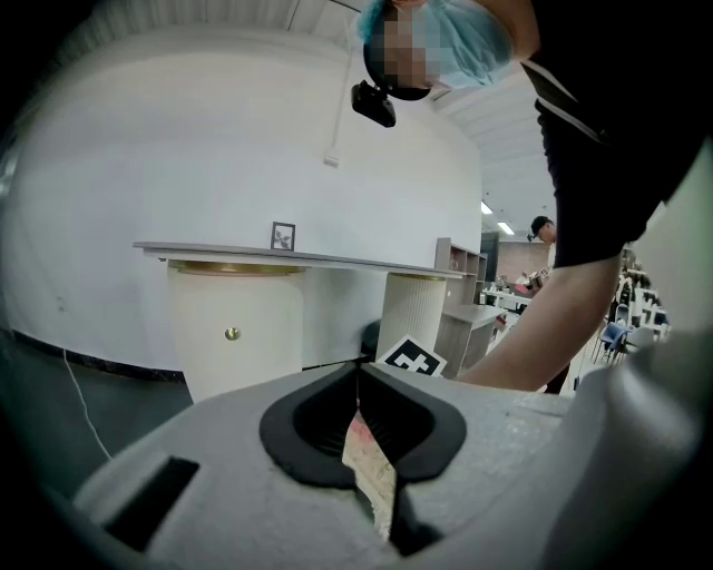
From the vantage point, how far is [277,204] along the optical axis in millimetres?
757

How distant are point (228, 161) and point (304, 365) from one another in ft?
3.984

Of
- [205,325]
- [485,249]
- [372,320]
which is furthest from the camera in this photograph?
[485,249]

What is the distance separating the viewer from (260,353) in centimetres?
33.9

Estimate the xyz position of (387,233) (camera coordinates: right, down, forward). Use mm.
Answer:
(200, -336, 1108)

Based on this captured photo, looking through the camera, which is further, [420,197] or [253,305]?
[420,197]

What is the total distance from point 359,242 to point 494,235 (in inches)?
89.74

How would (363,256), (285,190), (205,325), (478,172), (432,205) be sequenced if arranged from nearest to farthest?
(205,325) → (285,190) → (363,256) → (432,205) → (478,172)

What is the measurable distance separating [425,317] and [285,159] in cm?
105.2

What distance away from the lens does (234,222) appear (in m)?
0.668

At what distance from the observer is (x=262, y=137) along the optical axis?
2.109 ft

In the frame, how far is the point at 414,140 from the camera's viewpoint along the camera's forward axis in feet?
3.726

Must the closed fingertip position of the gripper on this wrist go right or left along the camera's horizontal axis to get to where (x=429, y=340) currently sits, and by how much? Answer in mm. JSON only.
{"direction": "right", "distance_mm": 329}

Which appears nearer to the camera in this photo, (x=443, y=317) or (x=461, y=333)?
(x=461, y=333)

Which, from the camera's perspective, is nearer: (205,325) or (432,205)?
(205,325)

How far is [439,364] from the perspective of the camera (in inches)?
7.48

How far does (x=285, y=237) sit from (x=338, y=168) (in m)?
0.521

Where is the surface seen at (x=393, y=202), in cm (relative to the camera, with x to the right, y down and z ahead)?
(25.4, -56.9, 110.3)

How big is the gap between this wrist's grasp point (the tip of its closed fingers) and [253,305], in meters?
0.305

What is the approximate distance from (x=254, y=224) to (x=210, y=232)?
0.219 meters

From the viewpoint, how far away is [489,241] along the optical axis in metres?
2.072

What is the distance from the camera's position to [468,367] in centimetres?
160.4

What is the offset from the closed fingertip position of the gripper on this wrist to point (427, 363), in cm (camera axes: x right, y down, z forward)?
(8.0, 5.0, 8.1)

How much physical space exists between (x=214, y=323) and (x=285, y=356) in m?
0.203

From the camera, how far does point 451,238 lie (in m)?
1.517

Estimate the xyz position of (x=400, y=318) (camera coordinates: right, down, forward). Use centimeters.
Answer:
(18.9, 16.3, 71.9)

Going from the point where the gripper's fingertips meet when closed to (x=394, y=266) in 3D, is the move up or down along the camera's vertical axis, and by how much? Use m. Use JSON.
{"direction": "up", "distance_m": 0.100}
